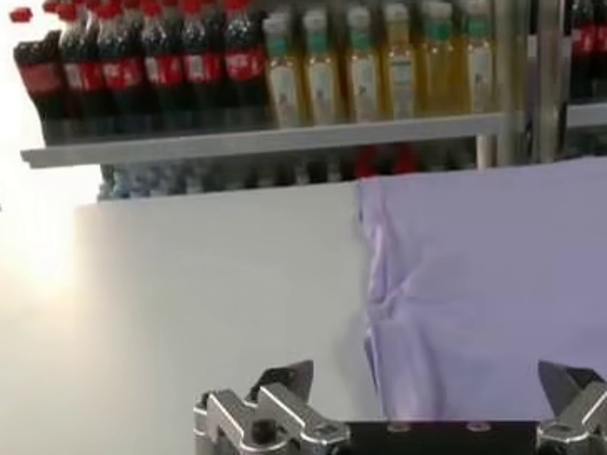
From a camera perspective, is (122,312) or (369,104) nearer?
(122,312)

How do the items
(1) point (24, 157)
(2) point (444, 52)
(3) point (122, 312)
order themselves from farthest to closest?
1. (1) point (24, 157)
2. (2) point (444, 52)
3. (3) point (122, 312)

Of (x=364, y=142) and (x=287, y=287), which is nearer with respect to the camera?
(x=287, y=287)

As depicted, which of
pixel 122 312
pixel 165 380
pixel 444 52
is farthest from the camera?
pixel 444 52

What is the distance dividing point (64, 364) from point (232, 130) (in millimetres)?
777

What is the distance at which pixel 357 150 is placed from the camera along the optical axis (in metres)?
1.23

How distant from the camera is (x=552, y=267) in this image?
344 mm

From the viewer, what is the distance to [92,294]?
398 millimetres

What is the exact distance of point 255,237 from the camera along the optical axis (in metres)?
0.45

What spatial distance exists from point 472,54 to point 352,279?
75.2cm

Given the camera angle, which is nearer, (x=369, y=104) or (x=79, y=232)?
(x=79, y=232)

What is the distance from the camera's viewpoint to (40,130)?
3.733ft

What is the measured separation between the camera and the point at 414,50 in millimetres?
996

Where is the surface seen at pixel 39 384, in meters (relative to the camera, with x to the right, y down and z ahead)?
(-0.137, 0.083, 0.314)

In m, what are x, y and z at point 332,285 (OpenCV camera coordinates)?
(0.020, 0.038, 0.363)

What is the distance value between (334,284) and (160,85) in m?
0.79

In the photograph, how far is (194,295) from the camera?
1.236ft

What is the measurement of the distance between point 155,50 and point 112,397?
841 mm

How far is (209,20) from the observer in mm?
1010

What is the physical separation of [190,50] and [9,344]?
0.76 m

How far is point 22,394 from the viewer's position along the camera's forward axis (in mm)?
309

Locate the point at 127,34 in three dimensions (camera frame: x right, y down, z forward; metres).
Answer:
(-0.299, -0.335, 1.023)

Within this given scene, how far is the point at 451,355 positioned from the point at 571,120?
34.17 inches
